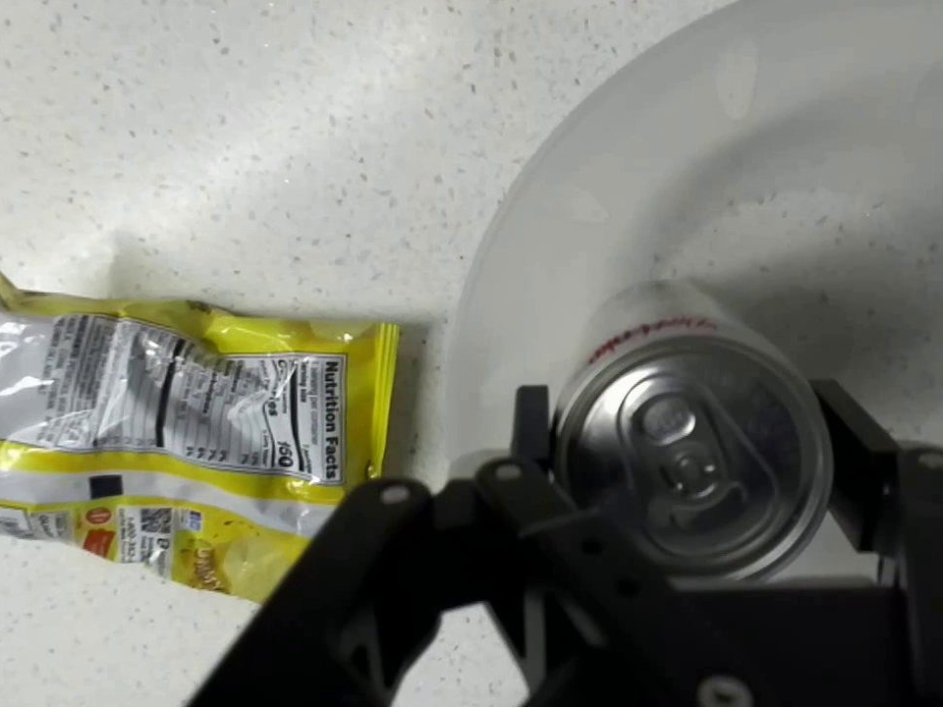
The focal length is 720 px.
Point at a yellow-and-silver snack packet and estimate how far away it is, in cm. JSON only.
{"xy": [175, 422], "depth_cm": 23.6}
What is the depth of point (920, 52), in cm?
22.6
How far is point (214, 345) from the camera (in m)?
0.248
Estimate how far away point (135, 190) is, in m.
0.270
